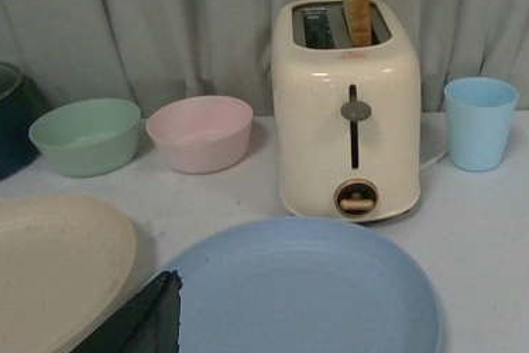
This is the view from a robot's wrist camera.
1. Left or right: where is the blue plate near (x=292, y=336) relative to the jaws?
Left
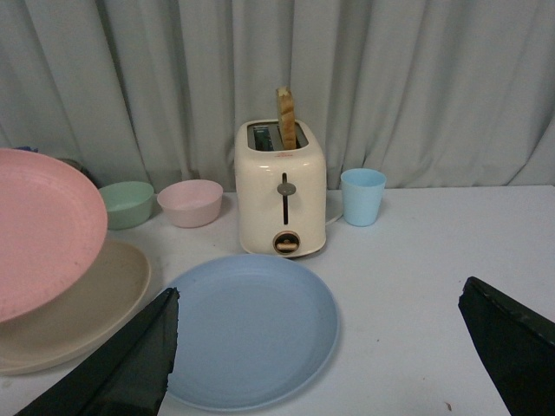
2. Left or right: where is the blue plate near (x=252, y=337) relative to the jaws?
Left
